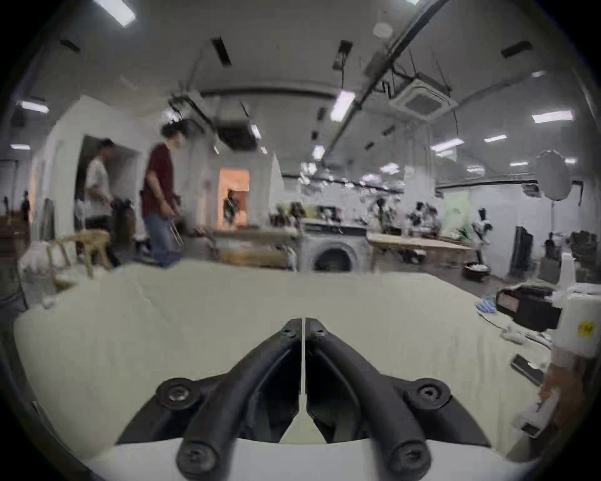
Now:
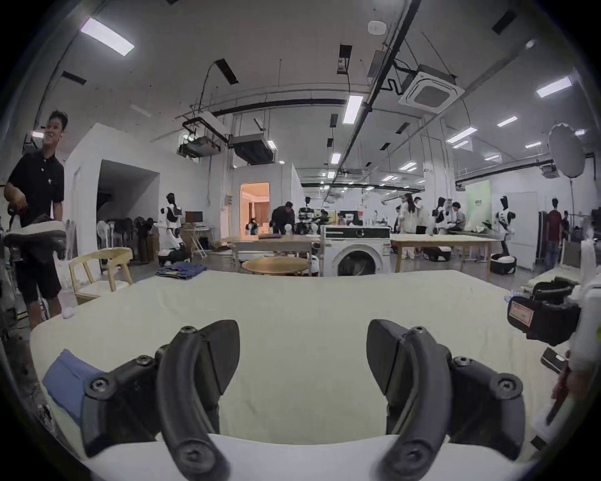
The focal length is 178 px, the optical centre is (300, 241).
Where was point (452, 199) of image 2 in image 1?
[430, 205]
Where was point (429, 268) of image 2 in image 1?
[403, 269]
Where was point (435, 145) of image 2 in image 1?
[419, 151]
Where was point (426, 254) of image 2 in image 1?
[400, 256]
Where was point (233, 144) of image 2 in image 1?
[218, 128]
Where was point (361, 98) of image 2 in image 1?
[352, 96]
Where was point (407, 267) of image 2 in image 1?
[382, 267]
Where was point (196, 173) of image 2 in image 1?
[177, 154]
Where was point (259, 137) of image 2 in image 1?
[245, 124]
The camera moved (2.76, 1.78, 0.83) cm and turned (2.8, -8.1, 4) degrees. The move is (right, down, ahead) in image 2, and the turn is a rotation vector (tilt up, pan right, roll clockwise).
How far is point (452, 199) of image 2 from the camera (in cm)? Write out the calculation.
Same point in image 1: (430, 205)
Lens distortion: too large to triangulate
Depth by eye ≈ 489.3 cm
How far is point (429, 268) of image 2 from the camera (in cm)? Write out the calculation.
Same point in image 1: (403, 269)
Lens distortion: too large to triangulate
Depth by eye ≈ 314.6 cm
